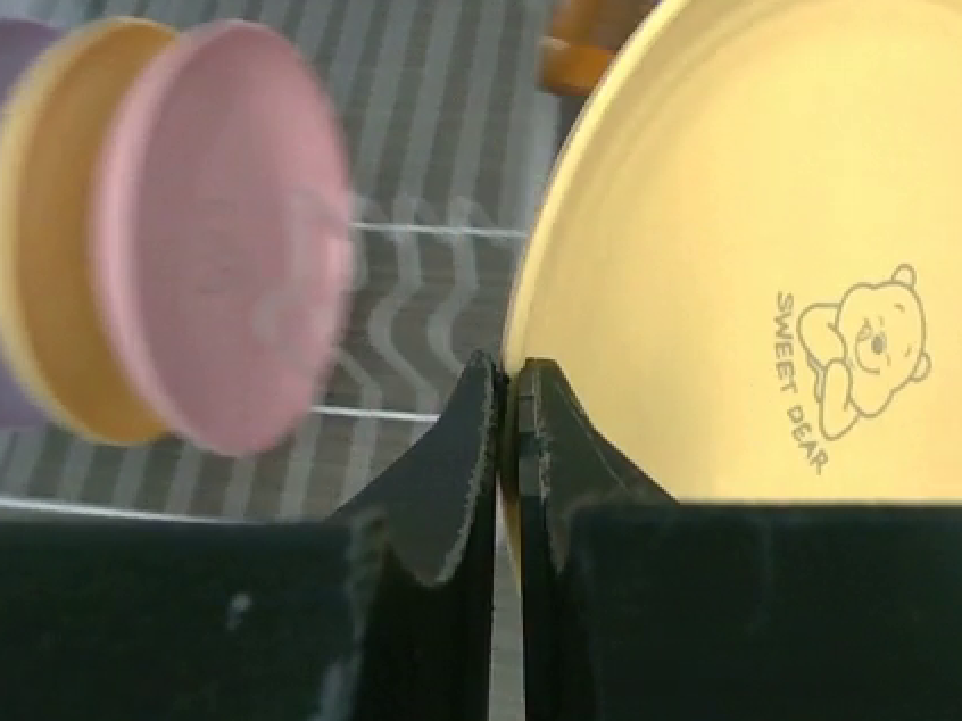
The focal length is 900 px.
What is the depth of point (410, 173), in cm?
53.5
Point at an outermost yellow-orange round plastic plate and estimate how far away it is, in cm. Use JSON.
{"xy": [885, 235], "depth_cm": 20.1}
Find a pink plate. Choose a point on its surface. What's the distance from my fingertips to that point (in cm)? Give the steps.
Where the fingertips would meet: at (516, 374), depth ≈ 14.9 cm
Pink plate: at (224, 196), depth ≈ 43.8 cm
Forward = object depth - fingertip depth = 43.8 - 14.9 = 28.9 cm
Right of the fingertips ≈ -15.0 cm
Down from the fingertips ≈ -5.1 cm
Straight-line distance = √(forward² + right² + down²) = √(28.9² + (-15.0)² + (-5.1)²) = 33.0 cm
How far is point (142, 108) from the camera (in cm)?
36.5
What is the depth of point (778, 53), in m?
0.179
